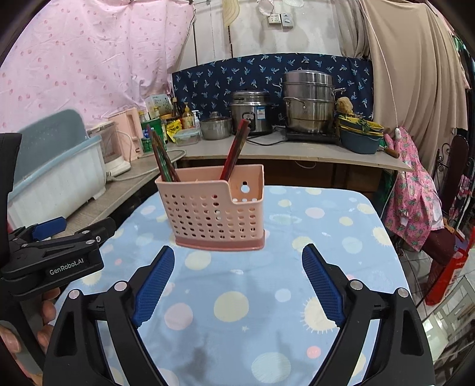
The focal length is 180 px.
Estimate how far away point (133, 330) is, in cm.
4.7
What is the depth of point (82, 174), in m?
0.37
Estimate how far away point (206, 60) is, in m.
1.09
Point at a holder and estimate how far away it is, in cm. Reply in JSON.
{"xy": [216, 208], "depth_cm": 29.9}
